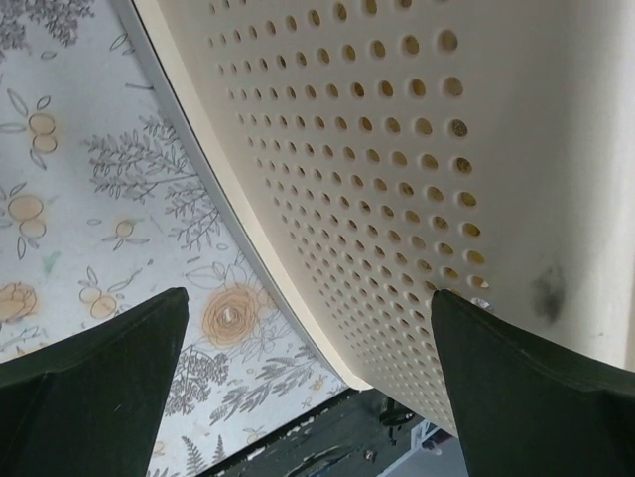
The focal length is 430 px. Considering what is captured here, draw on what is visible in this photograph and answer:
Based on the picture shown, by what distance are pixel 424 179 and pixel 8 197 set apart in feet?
0.564

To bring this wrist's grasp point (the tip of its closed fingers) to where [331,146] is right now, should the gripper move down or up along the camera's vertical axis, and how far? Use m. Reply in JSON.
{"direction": "up", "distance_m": 0.053}

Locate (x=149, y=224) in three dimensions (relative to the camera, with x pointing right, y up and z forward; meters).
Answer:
(-0.088, 0.007, 0.221)

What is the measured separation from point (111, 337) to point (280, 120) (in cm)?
10.5

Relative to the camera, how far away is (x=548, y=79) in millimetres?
90

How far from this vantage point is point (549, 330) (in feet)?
0.423

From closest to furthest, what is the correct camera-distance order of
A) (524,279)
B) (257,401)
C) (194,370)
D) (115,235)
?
(524,279) < (115,235) < (194,370) < (257,401)

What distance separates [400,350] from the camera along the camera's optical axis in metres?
0.210

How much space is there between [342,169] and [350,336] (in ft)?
0.384

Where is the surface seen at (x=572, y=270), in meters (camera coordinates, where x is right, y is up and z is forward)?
(0.069, -0.009, 0.114)

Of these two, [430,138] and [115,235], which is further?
[115,235]

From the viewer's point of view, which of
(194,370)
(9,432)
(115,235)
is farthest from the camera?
(194,370)

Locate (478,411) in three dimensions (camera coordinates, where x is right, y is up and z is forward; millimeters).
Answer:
(41, -45, 109)

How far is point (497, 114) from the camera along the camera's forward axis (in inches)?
4.01

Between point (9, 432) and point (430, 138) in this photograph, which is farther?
point (430, 138)

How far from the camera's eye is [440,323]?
0.463 ft

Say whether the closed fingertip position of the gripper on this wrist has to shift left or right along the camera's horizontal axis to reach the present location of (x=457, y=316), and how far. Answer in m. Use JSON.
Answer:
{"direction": "right", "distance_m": 0.044}

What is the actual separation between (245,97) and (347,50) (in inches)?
2.55

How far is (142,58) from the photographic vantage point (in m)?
0.198

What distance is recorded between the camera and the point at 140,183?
0.213 meters

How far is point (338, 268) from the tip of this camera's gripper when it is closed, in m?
0.055

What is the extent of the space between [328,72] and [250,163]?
8.1cm

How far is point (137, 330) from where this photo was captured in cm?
10.7

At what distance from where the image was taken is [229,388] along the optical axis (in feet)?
0.927

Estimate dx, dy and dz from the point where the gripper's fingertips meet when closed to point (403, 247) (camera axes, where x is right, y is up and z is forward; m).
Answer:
(0.034, 0.017, 0.008)

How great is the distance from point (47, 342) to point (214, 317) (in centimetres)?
8.9

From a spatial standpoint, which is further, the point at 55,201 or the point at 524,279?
the point at 55,201
